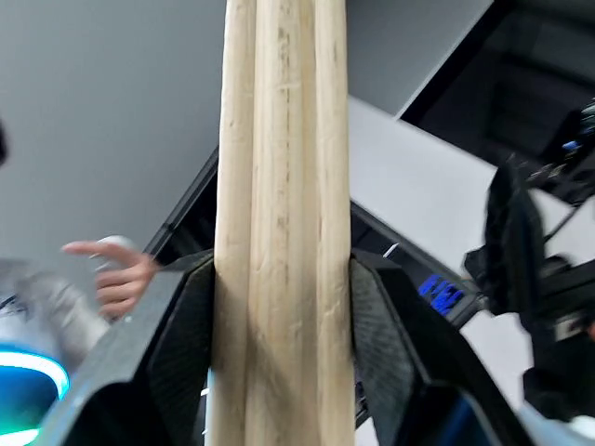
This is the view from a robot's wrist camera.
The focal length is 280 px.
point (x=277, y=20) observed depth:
98 millimetres
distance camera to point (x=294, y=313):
81 millimetres
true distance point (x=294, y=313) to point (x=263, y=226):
28 millimetres
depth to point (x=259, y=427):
77 millimetres
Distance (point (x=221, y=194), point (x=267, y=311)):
40 millimetres
